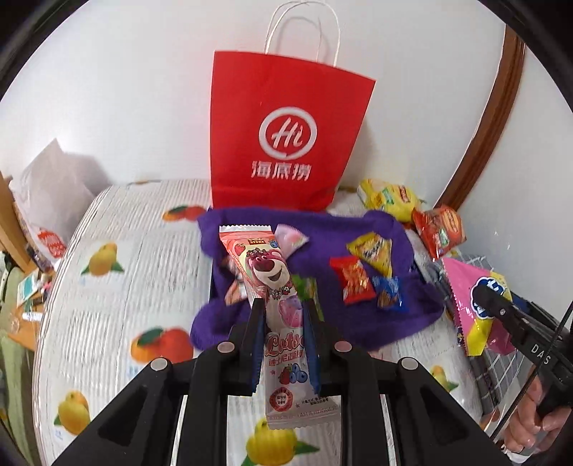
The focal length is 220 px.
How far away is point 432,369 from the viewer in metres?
0.236

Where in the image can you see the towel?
(358,323)

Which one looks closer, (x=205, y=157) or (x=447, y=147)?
(x=205, y=157)

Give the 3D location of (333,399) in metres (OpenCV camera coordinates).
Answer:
(0.024, 0.072, 0.085)

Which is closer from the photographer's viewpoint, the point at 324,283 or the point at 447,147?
the point at 324,283

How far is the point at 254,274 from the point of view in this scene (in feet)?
0.375

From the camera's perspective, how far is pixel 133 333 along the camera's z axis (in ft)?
0.692

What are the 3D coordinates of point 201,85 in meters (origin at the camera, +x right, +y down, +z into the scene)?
(-0.146, -0.292, 0.295)

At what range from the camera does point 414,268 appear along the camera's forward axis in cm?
32.6

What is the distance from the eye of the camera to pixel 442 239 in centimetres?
39.4

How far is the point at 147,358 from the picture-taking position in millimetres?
196

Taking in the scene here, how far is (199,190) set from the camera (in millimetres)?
418

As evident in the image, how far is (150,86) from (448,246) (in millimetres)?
702

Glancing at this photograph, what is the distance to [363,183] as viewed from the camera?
1.564 feet

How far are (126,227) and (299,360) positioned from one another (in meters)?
0.370

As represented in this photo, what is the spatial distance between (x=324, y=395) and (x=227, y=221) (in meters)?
0.297

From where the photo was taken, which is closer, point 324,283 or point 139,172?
point 324,283

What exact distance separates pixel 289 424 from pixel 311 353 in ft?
0.153
